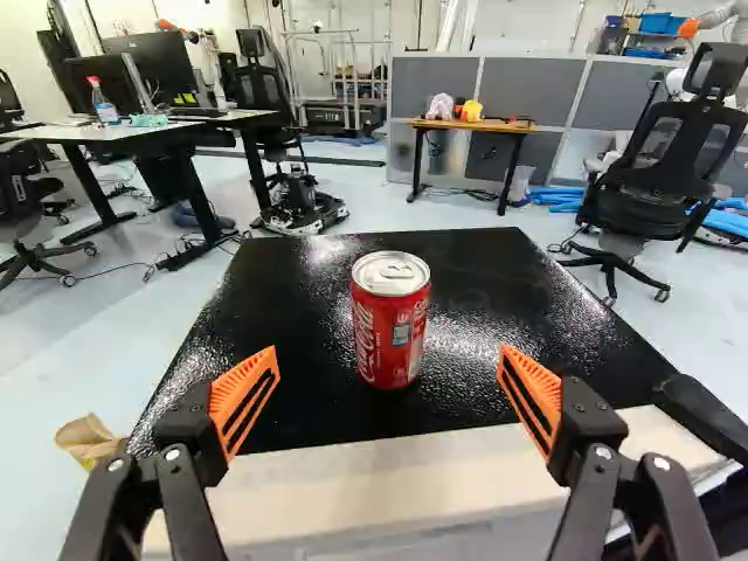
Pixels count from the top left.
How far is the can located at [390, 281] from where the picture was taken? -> 0.189 m.
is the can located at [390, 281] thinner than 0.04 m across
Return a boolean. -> False
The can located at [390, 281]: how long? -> 0.112 m.
